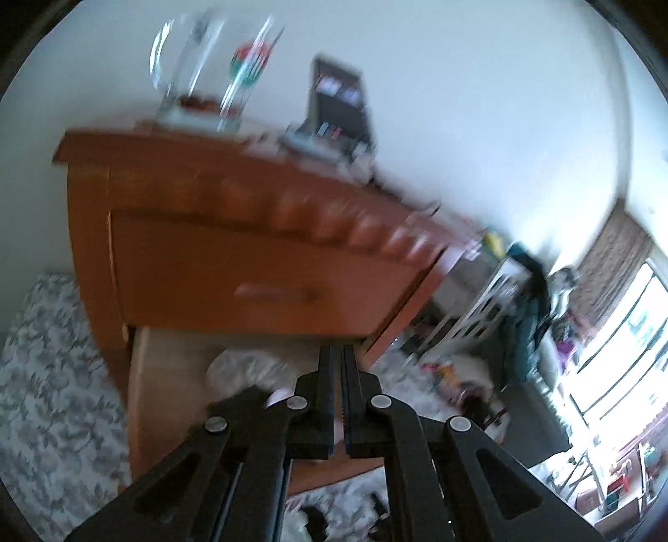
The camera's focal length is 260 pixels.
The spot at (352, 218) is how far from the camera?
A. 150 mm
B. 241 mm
B
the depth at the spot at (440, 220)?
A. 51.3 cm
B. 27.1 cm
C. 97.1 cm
B
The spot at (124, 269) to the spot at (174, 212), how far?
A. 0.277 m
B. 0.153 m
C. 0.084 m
C
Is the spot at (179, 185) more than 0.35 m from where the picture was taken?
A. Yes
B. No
B
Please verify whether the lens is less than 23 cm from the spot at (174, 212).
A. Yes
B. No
A
